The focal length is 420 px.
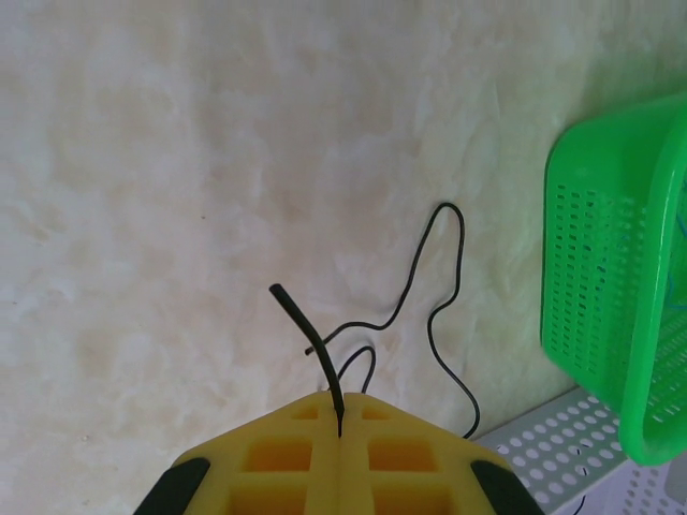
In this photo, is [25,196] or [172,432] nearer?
[25,196]

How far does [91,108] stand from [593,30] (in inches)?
12.29

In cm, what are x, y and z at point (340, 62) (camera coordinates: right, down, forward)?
(0.2, -9.7, 20.5)

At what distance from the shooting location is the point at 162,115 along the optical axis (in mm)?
174

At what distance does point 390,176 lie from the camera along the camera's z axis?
0.778ft

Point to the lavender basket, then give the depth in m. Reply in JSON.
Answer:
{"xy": [547, 440], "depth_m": 0.334}

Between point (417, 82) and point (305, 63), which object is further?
point (417, 82)

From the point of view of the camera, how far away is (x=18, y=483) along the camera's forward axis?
18.6cm

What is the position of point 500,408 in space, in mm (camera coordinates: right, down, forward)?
(139, 124, 354)

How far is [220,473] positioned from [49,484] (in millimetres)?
188

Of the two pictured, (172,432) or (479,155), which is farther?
(479,155)

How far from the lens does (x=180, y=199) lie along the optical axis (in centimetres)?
18.7

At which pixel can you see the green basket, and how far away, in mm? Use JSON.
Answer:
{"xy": [601, 269], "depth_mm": 264}

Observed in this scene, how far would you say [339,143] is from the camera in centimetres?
21.7

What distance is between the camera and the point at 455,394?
31.9 centimetres

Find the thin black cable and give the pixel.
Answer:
(456,290)

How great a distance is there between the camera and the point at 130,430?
0.669 ft

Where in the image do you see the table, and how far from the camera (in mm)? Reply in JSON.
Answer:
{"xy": [162, 161], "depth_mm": 179}

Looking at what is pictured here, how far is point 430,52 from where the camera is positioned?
0.23m

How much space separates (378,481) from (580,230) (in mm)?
268

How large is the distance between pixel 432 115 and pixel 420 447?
0.680 feet
